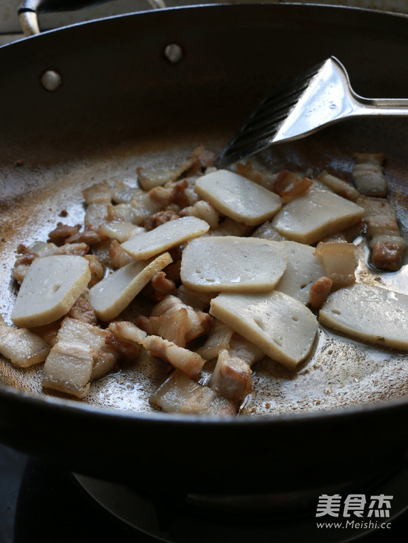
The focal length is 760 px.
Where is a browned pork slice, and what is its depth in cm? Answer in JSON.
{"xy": [190, 398], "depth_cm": 33.9}
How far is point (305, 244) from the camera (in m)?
0.413
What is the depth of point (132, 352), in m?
0.364
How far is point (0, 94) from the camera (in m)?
0.453
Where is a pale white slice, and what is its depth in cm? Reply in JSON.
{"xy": [269, 323], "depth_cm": 36.0}
